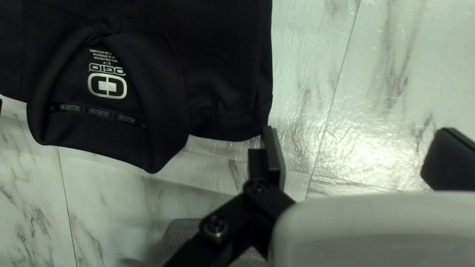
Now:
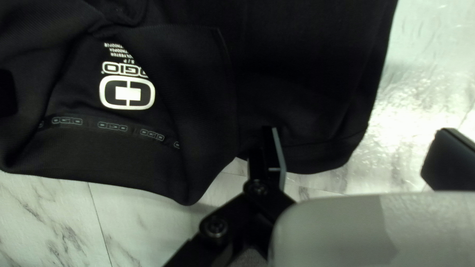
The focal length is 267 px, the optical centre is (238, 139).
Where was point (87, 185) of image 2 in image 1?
[59, 163]
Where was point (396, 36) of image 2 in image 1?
[278, 42]
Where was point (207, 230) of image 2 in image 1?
on the gripper
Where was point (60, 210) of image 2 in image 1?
[32, 190]
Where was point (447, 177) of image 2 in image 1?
on the gripper
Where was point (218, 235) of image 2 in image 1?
on the gripper
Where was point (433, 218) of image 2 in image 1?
on the gripper
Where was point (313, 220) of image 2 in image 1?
on the gripper
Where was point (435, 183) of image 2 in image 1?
on the gripper
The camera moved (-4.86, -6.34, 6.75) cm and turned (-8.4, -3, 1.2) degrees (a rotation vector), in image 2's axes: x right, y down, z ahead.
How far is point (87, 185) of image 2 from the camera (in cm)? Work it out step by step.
Same point in image 1: (59, 163)
Lens distortion: small
With the camera's turn undone = (59, 163) rotated by (8.4, 3, -1.2) degrees = (79, 127)
Disparity in y = 127 - 185 = -58 px
Pixels from centre = 127 - 139 = -12 px
Depth = (focal length * move down - pixels from centre * move ahead) / disparity = (267 * (-6.34) - (-12) * 6.75) / (-58) = (-1692.78 - (-81)) / (-58) = -1611.78 / (-58) = 27.8 cm
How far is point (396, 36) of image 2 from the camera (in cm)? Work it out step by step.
Same point in image 1: (278, 42)
Lens distortion: small
With the camera's turn undone = (278, 42) rotated by (8.4, 3, -1.2) degrees = (293, -7)
Disparity in x = 293 - 396 = -103 px
Pixels from centre = 293 - 238 = 55 px
Depth = (focal length * move right - pixels from centre * move ahead) / disparity = (267 * (-4.86) - 55 * 6.75) / (-103) = (-1297.62 - 371.25) / (-103) = -1668.87 / (-103) = 16.2 cm
